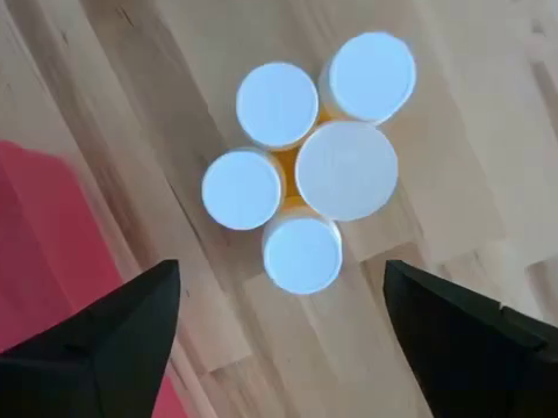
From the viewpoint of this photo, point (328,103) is 17.4 cm away.
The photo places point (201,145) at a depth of 23.5 cm.
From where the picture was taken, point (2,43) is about 22.7 cm away.
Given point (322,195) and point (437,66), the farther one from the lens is point (437,66).
